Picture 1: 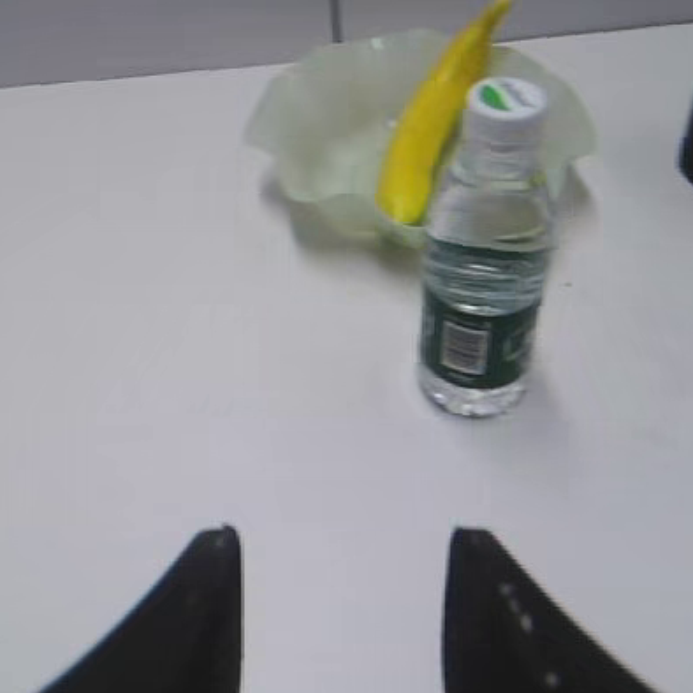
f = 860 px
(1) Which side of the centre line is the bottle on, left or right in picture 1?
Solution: right
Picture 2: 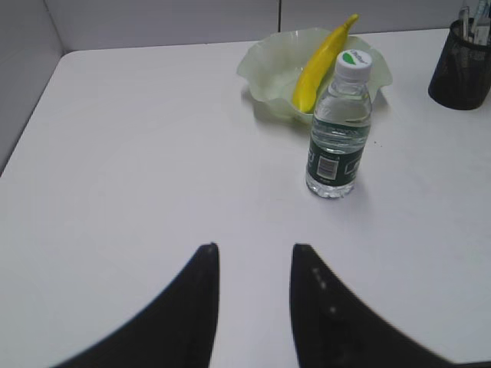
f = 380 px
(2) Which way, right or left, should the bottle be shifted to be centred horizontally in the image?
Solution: left
